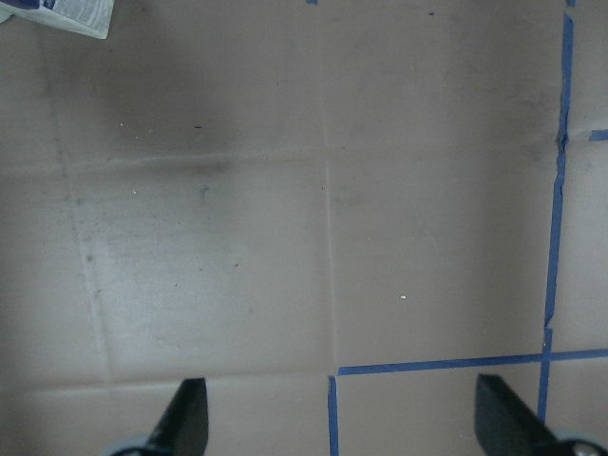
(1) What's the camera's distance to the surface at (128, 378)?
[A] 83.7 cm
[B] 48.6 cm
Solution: B
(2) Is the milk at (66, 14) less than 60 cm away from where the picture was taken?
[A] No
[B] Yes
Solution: B
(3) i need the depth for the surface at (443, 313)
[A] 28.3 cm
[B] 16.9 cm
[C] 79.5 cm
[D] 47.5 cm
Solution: D
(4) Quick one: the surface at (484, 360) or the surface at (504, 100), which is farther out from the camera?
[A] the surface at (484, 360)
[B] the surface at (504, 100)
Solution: A
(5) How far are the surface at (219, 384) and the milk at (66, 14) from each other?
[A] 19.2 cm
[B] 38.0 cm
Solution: B
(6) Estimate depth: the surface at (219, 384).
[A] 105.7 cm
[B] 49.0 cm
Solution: B
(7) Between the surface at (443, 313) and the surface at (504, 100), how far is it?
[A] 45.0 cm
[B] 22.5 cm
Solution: B
